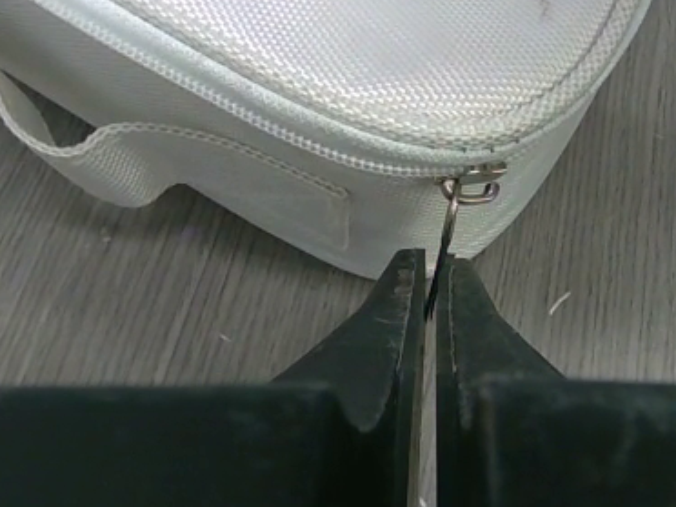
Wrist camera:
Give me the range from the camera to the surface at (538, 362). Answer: 89 millimetres.
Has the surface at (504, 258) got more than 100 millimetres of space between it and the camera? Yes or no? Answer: Yes.
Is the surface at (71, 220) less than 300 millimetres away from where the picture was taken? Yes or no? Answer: Yes.
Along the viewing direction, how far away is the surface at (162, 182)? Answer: 192 millimetres.
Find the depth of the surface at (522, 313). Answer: 210 millimetres.
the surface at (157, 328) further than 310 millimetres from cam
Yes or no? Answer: No.
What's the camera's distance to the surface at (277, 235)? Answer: 201 millimetres.
